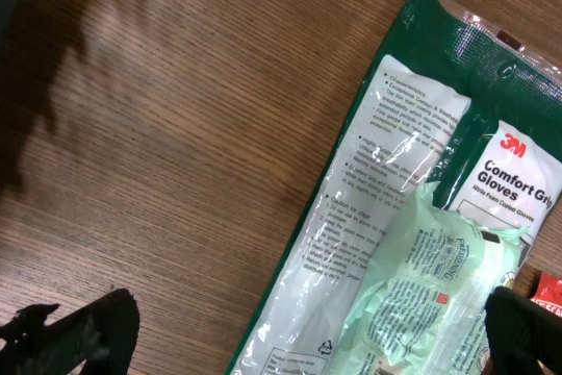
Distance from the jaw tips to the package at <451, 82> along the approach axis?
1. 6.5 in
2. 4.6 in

2

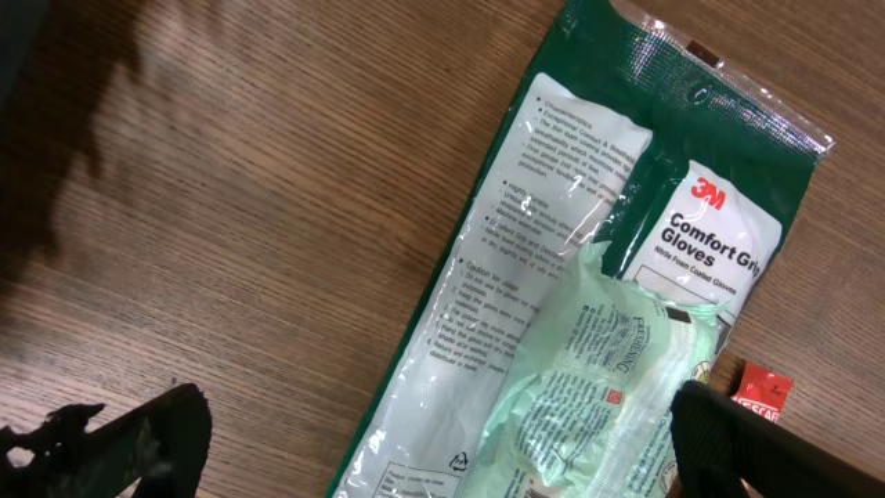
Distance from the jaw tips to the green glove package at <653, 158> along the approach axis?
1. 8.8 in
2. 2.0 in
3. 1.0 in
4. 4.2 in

4

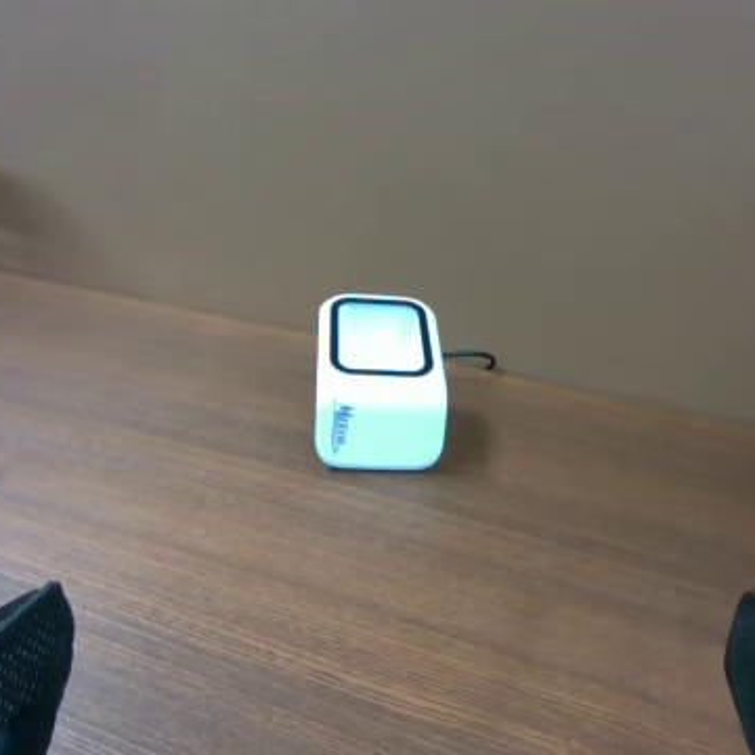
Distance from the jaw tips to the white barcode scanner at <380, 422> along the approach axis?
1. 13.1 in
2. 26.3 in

1

